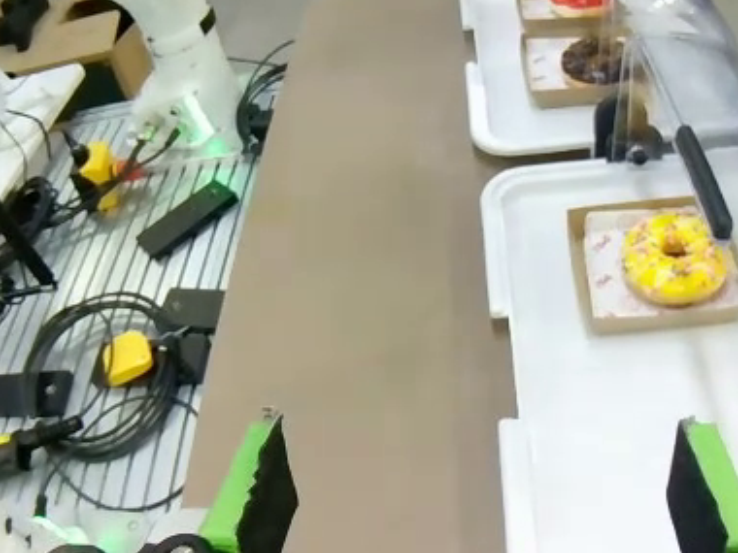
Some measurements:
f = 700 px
- Tell me if the yellow donut near column 672, row 257 is nearer to the camera than 100 centimetres. Answer yes or no.
- Yes.
- Between the spot at column 634, row 117 and the spot at column 206, row 350, which is further from where the shot was taken? Reply in plain English.
- The spot at column 206, row 350 is further away.
- How far away from the viewer does the spot at column 459, row 10 sit in centimetres? Reply in plain English.
- Approximately 96.8 centimetres.
- What's the distance to the spot at column 72, row 295 from the camera position in centimetres? Reply in plain English.
- Its depth is about 94.7 centimetres.
- For this image, determine the depth of the spot at column 331, row 319. Measure in centimetres. Reply in plain English.
- Around 63.2 centimetres.
- I want the one farther from the camera, the spot at column 265, row 526 or the spot at column 729, row 293. Reply in plain English.
- I'd go with the spot at column 729, row 293.
